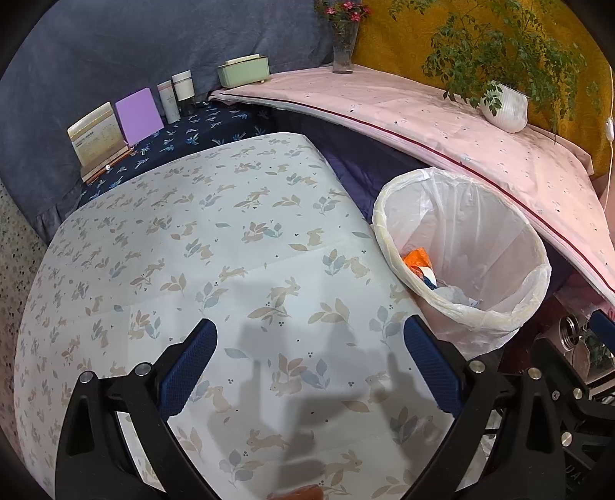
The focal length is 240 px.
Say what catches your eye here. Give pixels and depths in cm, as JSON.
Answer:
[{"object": "rabbit-print tablecloth", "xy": [200, 245], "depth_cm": 25.1}]

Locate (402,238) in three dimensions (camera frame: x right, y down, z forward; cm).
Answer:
(15.5, -1.9, 37.0)

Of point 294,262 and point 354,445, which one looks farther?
point 294,262

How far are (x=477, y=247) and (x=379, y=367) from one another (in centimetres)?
30.9

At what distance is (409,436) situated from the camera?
118mm

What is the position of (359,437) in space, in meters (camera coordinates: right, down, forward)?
(0.035, 0.131, 0.124)

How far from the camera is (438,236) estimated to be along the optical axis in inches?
14.83

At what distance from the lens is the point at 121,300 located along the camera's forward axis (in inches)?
8.09

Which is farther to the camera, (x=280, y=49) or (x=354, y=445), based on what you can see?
(x=280, y=49)

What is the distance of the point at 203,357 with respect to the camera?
0.300 ft

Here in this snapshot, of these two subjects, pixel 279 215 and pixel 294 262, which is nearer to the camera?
pixel 294 262

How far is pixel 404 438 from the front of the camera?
11.8cm

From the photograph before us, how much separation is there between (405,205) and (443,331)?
0.644 feet

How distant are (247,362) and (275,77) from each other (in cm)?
104.2

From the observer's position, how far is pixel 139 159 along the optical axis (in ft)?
1.80

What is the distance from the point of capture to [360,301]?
0.19 meters

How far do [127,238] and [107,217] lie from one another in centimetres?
12.8

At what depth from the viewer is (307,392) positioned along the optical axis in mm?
150
